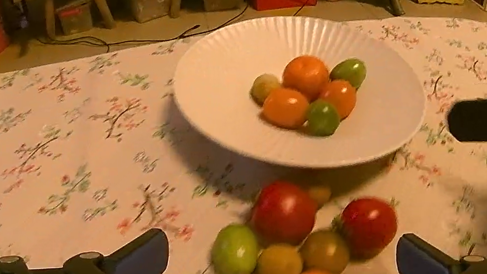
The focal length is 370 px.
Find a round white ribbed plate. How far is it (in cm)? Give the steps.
Location: (214, 108)
Edges: (173, 83), (425, 102)
Span in pixels = √((425 − 173)² + (102 − 83)²) = 253 px
Actual span ≈ 20.3 cm
Distance from the camera = focal length × actual span / span in pixels = 370 × 20.3 / 253 = 29.7 cm
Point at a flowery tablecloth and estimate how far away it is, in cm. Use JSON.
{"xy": [44, 158], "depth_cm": 27.1}
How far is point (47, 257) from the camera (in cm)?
21.2
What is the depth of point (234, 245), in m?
0.212
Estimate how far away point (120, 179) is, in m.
0.264
